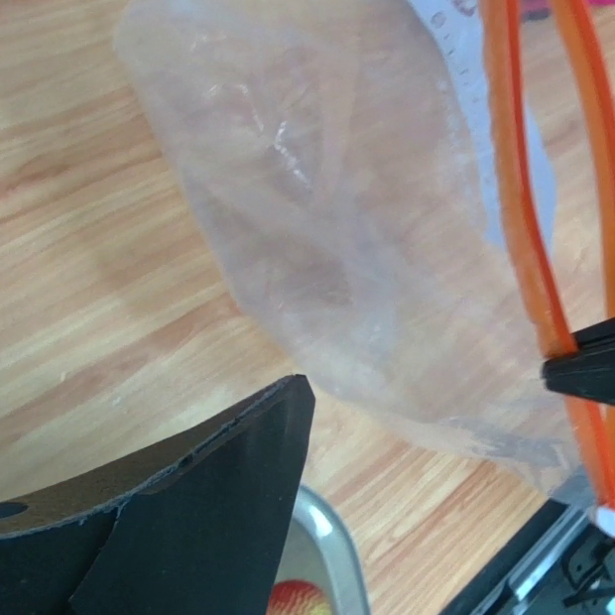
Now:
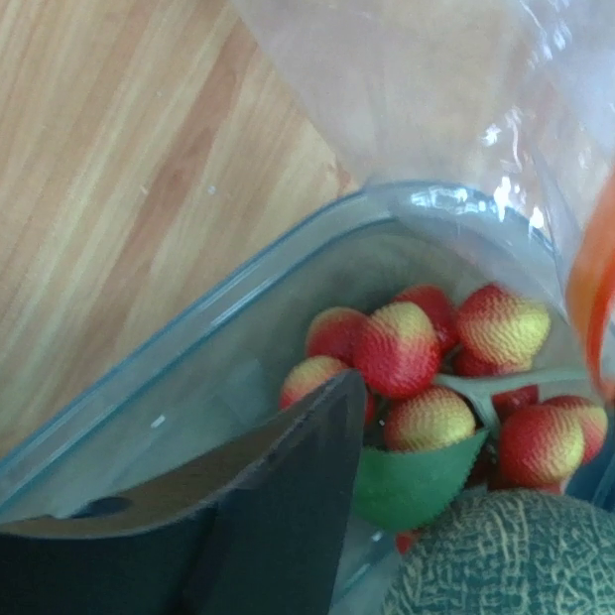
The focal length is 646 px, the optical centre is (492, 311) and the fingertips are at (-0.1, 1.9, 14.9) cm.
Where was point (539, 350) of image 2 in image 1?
out of view
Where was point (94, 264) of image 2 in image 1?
out of view
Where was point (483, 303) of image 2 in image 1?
[288, 595]
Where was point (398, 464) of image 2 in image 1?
out of view
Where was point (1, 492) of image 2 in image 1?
out of view
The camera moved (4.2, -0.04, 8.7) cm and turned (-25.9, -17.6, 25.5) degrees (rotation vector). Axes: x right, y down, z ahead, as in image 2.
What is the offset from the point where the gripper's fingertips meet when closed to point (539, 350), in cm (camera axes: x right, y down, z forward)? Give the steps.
In image 1: out of view, so can't triangulate
Estimated depth ≈ 28.0 cm
Right of the camera = (x − centre x) × depth ÷ focal length = (539 − 492) × 28.0 ÷ 646 = 2.0 cm
Down from the camera = (y − centre y) × depth ÷ focal length = (350 − 311) × 28.0 ÷ 646 = 1.7 cm
From the fingertips = (right, down, depth) − fingertips = (2.0, 1.7, 28.0) − (-0.1, 1.9, 14.9) = (2.1, -0.2, 13.1) cm
Between the fingers? no
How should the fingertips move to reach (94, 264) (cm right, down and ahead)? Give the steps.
In image 1: out of view, so can't triangulate
Estimated depth ≈ 27.4 cm
Right of the camera ≈ -17.1 cm
Down from the camera ≈ -2.0 cm
From the fingertips = (right, down, depth) − fingertips = (-17.1, -2.0, 27.4) − (-0.1, 1.9, 14.9) = (-17.0, -3.9, 12.5) cm
Between the fingers? no
